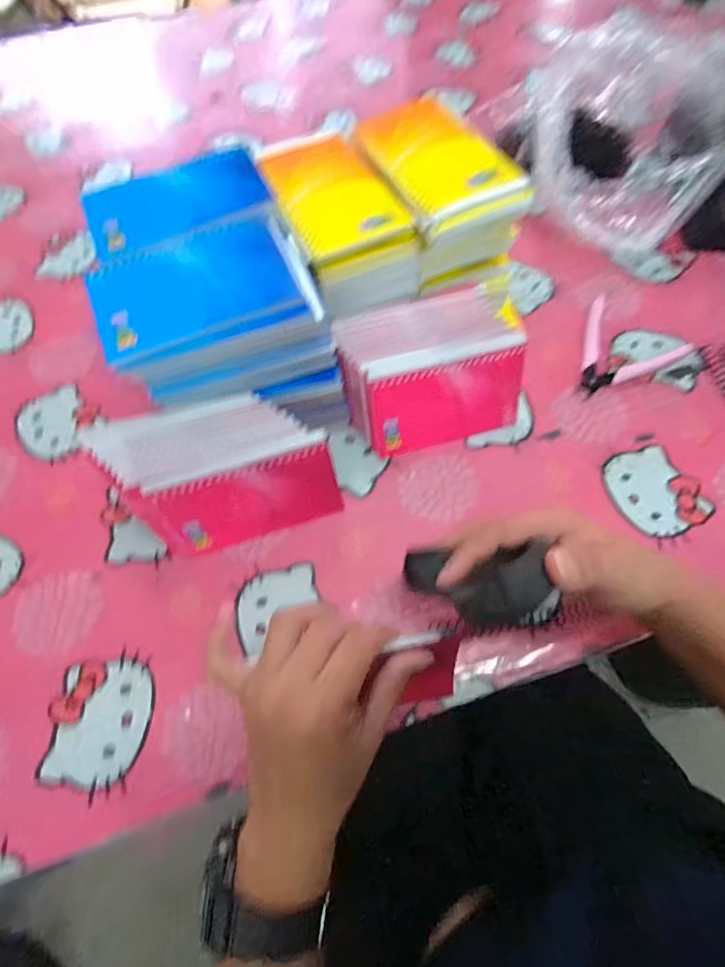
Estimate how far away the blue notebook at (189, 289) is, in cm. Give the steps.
Endpoints: (97, 333), (307, 268)
Actual span ≈ 14.8 cm
Span in pixels = √((307 - 97)² + (333 - 268)²) = 220 px
Focal length ≈ 440 px
Distance from the camera = focal length × actual span / span in pixels = 440 × 14.8 / 220 = 29.6 cm
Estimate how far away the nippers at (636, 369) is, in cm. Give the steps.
Endpoints: (582, 349), (697, 349)
Actual span ≈ 11.1 cm
Span in pixels = 697 - 582 = 115 px
Distance from the camera = focal length × actual span / span in pixels = 440 × 11.1 / 115 = 42.5 cm
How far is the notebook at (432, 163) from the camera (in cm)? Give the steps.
Endpoints: (353, 132), (533, 200)
Actual span ≈ 14.9 cm
Span in pixels = √((533 - 353)² + (200 - 132)²) = 192 px
Distance from the camera = focal length × actual span / span in pixels = 440 × 14.9 / 192 = 34.1 cm
